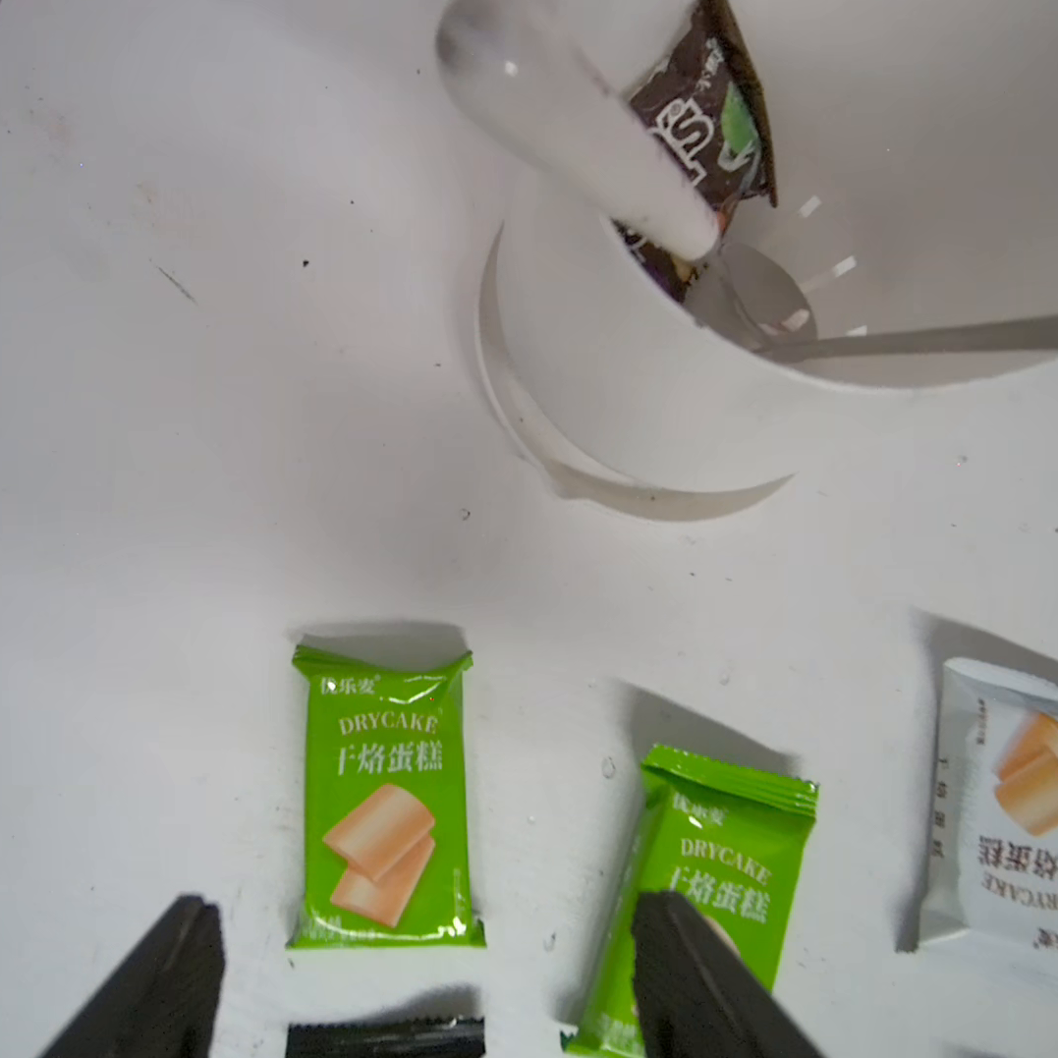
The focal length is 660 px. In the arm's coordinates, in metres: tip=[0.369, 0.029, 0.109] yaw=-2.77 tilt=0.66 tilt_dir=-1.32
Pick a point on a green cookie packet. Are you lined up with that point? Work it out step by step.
Green cookie packet: pixel (384, 795)
Where the gripper would land if lowered vertically: (405, 807)
Gap right in the picture ≈ -0.005 m
Gap up in the picture ≈ 0.003 m
Picture right, in the arm's axes = (cos(yaw), sin(yaw)) = (cos(-2.77), sin(-2.77)) = (-0.932, -0.363)
Picture up, in the arm's axes = (-sin(yaw), cos(yaw)) = (0.363, -0.932)
Move = gap right × picture right + gap up × picture up = -0.005 × (-0.932, -0.363) + 0.003 × (0.363, -0.932) = (0.006, -0.001) m
New position = tip + move = (0.369, 0.029) + (0.006, -0.001) = (0.375, 0.028) m
Distance to move = √(0.006² + (-0.001)²) = 0.006 m
Lined up (within 0.02 m)? 0.006 < 0.02, so yes
